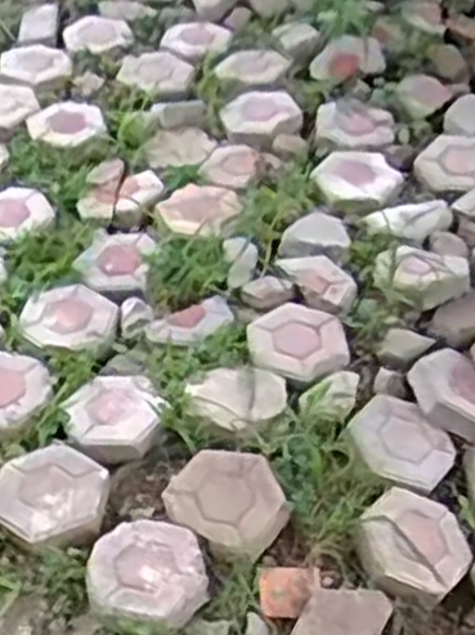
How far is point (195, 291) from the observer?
6.530 ft

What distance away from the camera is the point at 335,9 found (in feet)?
8.64

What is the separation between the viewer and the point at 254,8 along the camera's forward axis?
269.5 centimetres

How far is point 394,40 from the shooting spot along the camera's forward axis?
8.793ft

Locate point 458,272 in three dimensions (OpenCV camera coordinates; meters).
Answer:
(0.481, -0.093, 2.015)

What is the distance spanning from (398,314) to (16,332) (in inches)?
31.94

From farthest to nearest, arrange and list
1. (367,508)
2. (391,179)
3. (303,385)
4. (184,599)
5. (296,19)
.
(296,19)
(391,179)
(303,385)
(367,508)
(184,599)

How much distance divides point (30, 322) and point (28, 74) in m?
0.90

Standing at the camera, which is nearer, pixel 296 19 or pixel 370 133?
pixel 370 133

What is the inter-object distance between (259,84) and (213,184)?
499 mm

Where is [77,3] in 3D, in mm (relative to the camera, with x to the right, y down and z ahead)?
(-451, -872, 2679)

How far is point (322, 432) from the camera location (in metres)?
1.68

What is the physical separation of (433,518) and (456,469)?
139mm

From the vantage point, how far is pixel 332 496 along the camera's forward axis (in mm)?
1614

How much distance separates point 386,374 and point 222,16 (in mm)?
1347

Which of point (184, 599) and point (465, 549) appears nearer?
point (184, 599)

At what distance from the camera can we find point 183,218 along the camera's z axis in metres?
2.11

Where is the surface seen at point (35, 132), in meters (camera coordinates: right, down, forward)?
(-0.514, -0.463, 2.365)

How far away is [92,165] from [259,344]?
2.196 ft

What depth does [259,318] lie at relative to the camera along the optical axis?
6.376ft

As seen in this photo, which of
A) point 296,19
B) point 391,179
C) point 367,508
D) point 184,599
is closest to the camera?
point 184,599

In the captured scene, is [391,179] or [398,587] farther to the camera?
[391,179]

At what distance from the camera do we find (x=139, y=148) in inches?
88.65
